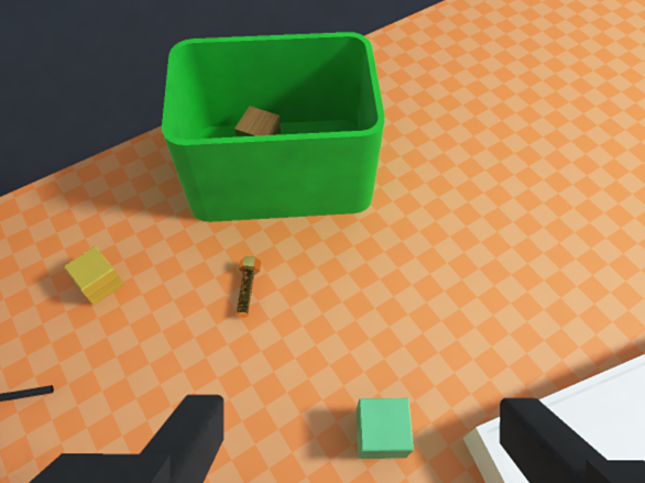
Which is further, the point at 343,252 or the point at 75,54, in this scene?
the point at 75,54

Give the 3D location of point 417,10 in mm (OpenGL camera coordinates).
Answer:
(152, 370, -855)

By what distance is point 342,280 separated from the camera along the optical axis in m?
0.359

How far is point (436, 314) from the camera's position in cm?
34.7

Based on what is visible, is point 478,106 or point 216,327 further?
point 478,106

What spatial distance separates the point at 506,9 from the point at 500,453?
40.7 cm

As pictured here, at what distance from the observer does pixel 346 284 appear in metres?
0.358

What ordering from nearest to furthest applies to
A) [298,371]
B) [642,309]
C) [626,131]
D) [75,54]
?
[298,371] → [642,309] → [626,131] → [75,54]

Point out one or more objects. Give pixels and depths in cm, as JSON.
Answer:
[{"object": "bolt", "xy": [247, 284], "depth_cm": 34.6}, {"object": "cube", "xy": [94, 275], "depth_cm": 33.3}, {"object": "block", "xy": [383, 428], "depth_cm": 28.3}, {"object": "bin", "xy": [304, 101], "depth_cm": 40.9}]

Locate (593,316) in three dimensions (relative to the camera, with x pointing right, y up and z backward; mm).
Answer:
(178, -49, -348)

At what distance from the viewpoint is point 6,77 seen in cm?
55.9

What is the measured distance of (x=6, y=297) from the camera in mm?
350

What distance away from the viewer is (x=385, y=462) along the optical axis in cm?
30.0

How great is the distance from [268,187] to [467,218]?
14.6cm

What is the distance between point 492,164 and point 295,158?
17.0cm

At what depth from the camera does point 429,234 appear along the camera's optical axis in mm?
378

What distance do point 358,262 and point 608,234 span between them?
0.181 metres

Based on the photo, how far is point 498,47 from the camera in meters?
0.480
